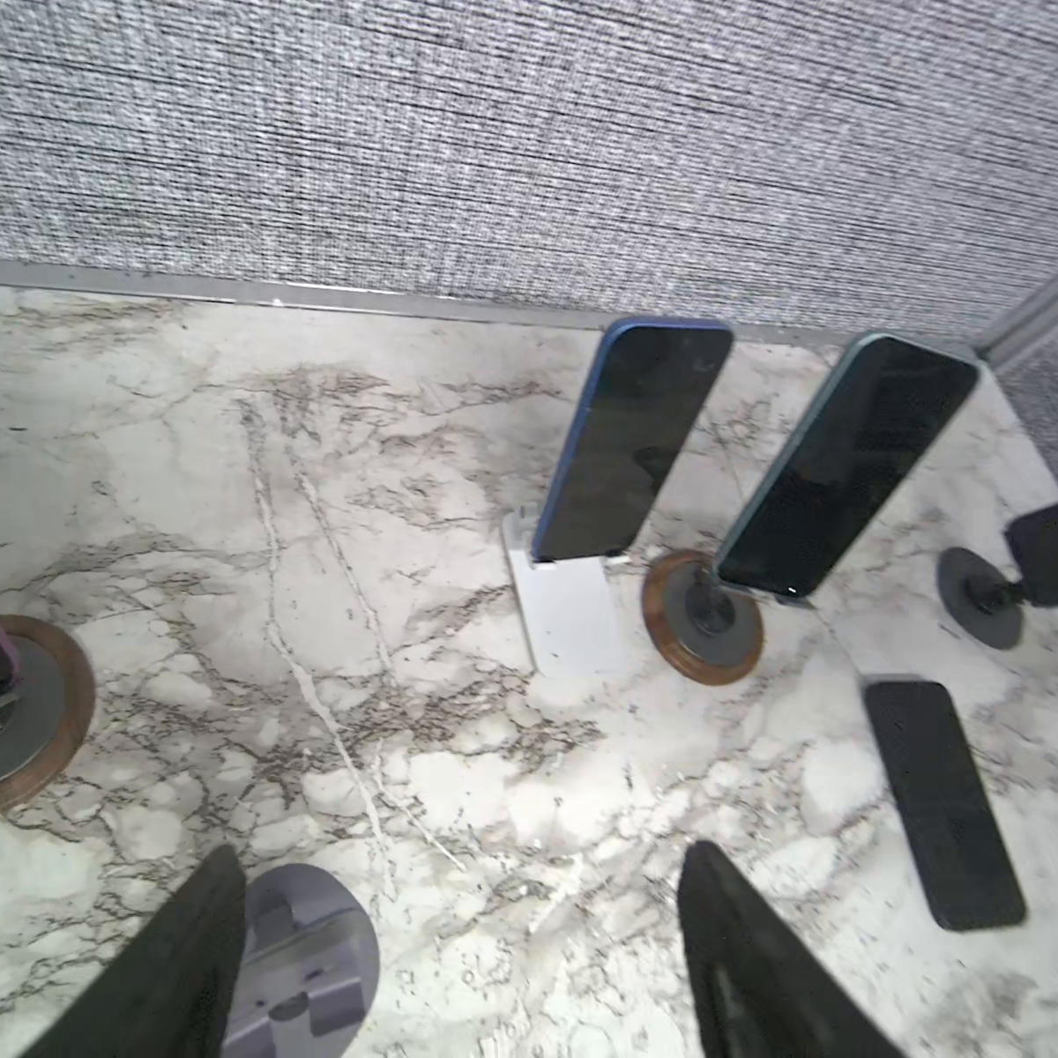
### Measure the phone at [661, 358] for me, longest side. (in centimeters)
14.2 centimeters.

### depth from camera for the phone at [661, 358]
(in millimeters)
279 millimeters.

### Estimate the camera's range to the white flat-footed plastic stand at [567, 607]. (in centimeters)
39.3 centimeters.

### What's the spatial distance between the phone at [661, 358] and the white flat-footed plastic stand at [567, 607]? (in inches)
6.6 inches.

